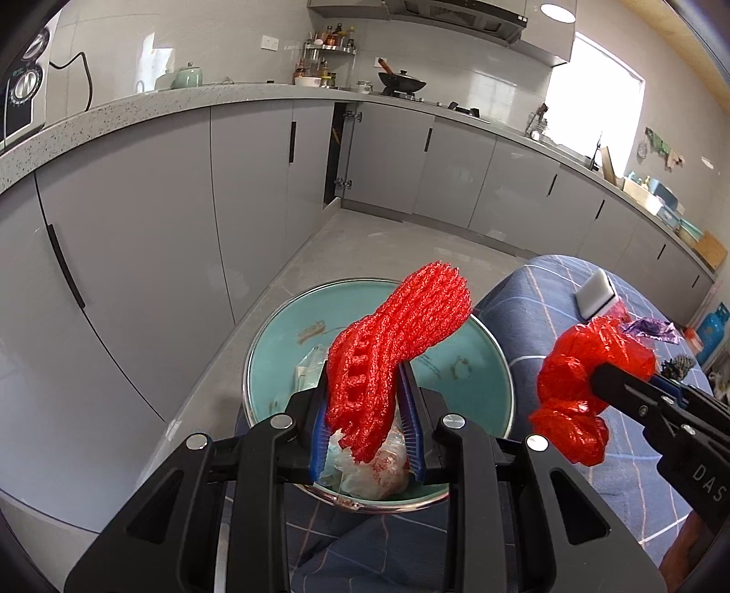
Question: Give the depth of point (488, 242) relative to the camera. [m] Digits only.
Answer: 1.753

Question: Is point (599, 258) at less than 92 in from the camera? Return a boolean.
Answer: true

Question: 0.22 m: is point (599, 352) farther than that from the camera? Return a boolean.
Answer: false

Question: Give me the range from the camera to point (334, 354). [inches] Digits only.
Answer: 4.2

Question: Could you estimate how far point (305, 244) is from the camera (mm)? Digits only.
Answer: 1372

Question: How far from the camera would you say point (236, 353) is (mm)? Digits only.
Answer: 830

